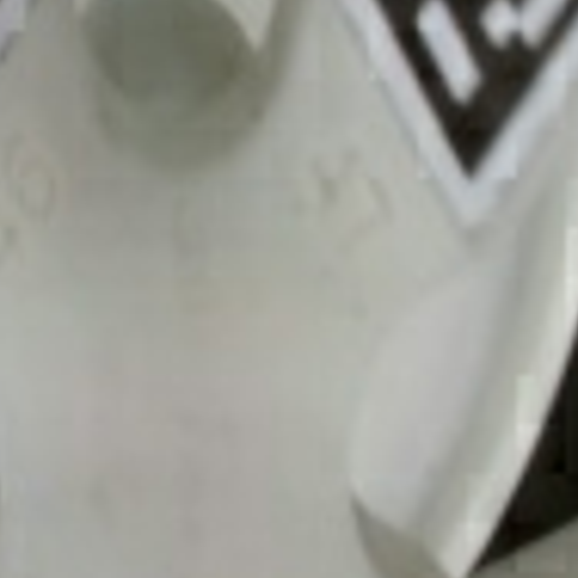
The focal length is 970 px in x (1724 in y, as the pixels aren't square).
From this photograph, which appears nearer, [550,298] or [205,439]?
[205,439]

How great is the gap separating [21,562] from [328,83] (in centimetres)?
4.5

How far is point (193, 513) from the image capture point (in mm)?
109

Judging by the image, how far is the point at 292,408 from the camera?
0.109 metres

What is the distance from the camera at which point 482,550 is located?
25.3 cm

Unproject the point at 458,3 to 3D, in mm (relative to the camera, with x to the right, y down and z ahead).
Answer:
(17, -17, 103)

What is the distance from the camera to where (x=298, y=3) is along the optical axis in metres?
0.100

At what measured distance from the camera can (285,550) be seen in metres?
0.113

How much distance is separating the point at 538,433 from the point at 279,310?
0.512ft

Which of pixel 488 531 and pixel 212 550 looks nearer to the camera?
pixel 212 550

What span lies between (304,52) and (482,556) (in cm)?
16.8

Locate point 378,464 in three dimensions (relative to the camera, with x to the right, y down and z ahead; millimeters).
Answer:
(21, 23, 239)

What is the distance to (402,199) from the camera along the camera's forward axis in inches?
4.19

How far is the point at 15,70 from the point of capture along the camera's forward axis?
0.311 ft

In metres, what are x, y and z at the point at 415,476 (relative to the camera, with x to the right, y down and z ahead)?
(0.030, 0.025, 0.239)

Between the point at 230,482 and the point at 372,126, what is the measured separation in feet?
0.090

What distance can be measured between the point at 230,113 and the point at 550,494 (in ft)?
0.560

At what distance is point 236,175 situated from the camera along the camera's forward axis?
10.2cm

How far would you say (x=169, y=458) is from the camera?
10.7cm
